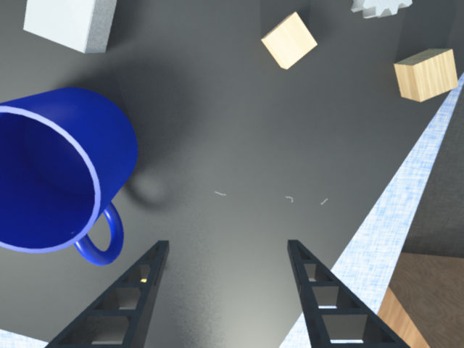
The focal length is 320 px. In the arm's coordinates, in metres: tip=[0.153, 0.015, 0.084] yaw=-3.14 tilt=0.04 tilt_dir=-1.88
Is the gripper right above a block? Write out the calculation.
Block: at (289, 40)
Where the gripper would land: (227, 175)
Offset right in the picture ≈ 0.041 m
Offset up in the picture ≈ 0.104 m
Picture right, in the arm's axes = (cos(yaw), sin(yaw)) = (cos(-3.14), sin(-3.14)) = (-1.000, -0.002)
Picture up, in the arm's axes = (-sin(yaw), cos(yaw)) = (0.002, -1.000)
Move = offset right × picture right + offset up × picture up = 0.041 × (-1.000, -0.002) + 0.104 × (0.002, -1.000) = (-0.041, -0.104) m
Target = tip + move = (0.153, 0.015) + (-0.041, -0.104) = (0.112, -0.089) m
Length of the move = √((-0.041)² + (-0.104)²) = 0.112 m
Lined up (within 0.02 m)? 0.112 ≥ 0.02, so no
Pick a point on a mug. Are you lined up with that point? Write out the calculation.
Mug: at (59, 174)
Where the gripper would land: (227, 175)
Offset right in the picture ≈ -0.139 m
Offset up in the picture ≈ 0.003 m
Picture right, in the arm's axes = (cos(yaw), sin(yaw)) = (cos(-3.14), sin(-3.14)) = (-1.000, -0.002)
Picture up, in the arm's axes = (-sin(yaw), cos(yaw)) = (0.002, -1.000)
Move = offset right × picture right + offset up × picture up = -0.139 × (-1.000, -0.002) + 0.003 × (0.002, -1.000) = (0.139, -0.003) m
Target = tip + move = (0.153, 0.015) + (0.139, -0.003) = (0.292, 0.012) m
Length of the move = √(0.139² + (-0.003)²) = 0.139 m
Lined up (within 0.02 m)? 0.139 ≥ 0.02, so no
